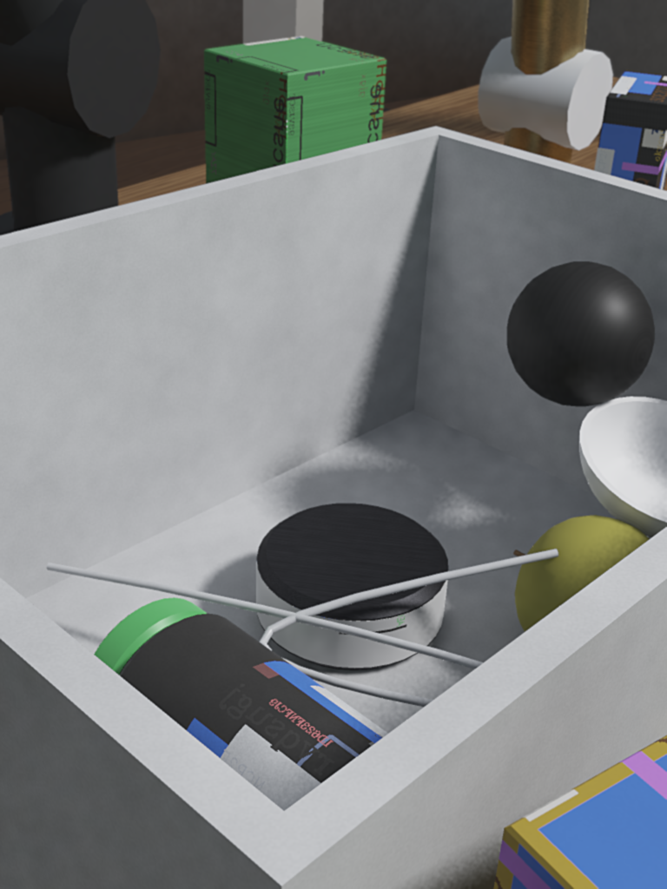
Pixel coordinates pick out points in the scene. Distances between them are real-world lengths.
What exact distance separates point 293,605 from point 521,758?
0.764 feet

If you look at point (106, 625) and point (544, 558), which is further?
point (106, 625)

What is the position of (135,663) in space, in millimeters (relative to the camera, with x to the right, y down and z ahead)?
(-69, 77, 400)

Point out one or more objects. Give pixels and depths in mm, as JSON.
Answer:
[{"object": "ball", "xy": [580, 333], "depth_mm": 495}]

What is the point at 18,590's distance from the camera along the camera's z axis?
1.699 feet

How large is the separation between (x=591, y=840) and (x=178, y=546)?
1.252 feet

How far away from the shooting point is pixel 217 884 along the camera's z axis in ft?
0.697

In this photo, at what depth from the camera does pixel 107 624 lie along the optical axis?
509 mm

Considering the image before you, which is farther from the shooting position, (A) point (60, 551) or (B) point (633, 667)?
(A) point (60, 551)

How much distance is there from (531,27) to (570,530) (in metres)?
0.577

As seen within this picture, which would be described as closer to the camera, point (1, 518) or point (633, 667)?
point (633, 667)

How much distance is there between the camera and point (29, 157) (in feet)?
2.571

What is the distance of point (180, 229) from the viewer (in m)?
0.505

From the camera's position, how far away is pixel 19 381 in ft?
1.554

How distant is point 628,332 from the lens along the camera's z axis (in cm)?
49.8

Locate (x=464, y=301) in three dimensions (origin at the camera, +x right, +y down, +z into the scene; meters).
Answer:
(0.073, -0.079, 0.637)

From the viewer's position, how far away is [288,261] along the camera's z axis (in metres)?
0.564

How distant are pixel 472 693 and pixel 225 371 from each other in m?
0.344
